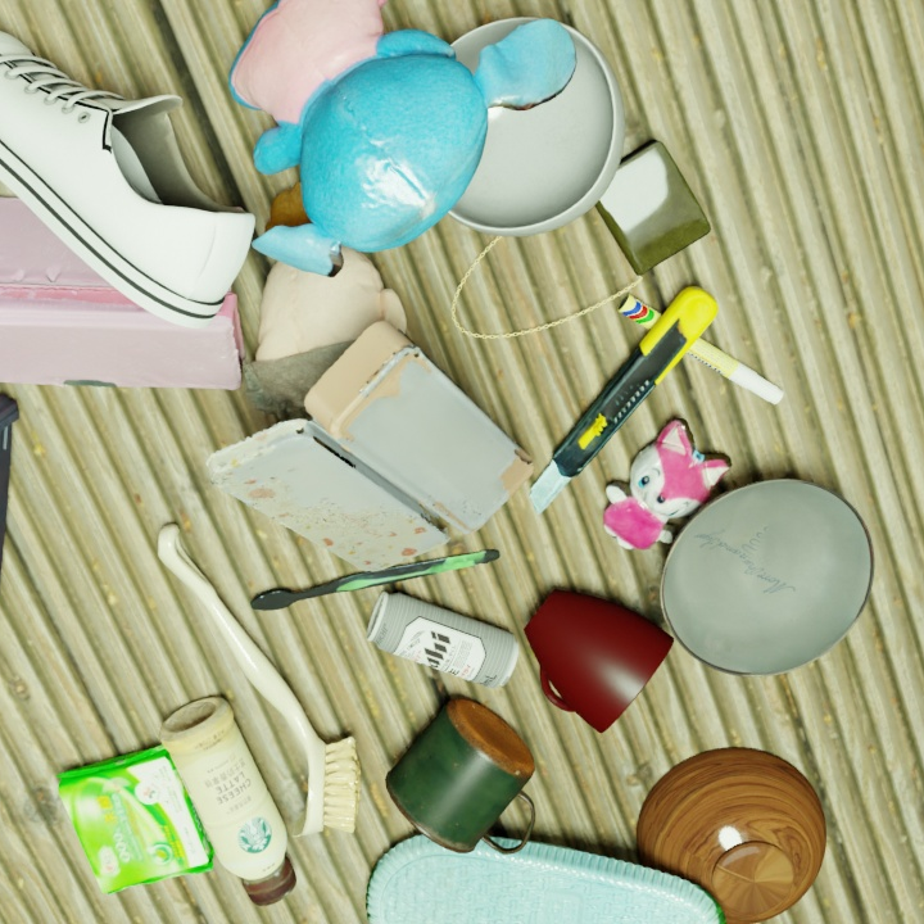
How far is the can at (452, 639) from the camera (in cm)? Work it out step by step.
Endpoints: (371, 615), (516, 666)
Actual size ≈ 11.3 cm
Apparent size = √((516 − 371)² + (666 − 615)²) = 154 px
Focal length ≈ 1180 px
Distance = focal length × actual size ÷ apparent size = 1180 × 11.3 ÷ 154 = 86.6 cm
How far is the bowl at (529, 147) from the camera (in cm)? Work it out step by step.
Endpoints: (537, 19), (537, 234)
Actual size ≈ 13.8 cm
Apparent size = 234 − 19 = 215 px
Distance = focal length × actual size ÷ apparent size = 1180 × 13.8 ÷ 215 = 75.7 cm
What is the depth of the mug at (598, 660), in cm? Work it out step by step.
Endpoints: (532, 613), (643, 689)
Actual size ≈ 9.8 cm
Apparent size = √((643 − 532)² + (689 − 613)²) = 135 px
Distance = focal length × actual size ÷ apparent size = 1180 × 9.8 ÷ 135 = 85.7 cm
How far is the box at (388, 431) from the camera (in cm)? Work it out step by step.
Endpoints: (320, 376), (475, 532)
Actual size ≈ 14.3 cm
Apparent size = √((475 − 320)² + (532 − 376)²) = 220 px
Distance = focal length × actual size ÷ apparent size = 1180 × 14.3 ÷ 220 = 76.7 cm
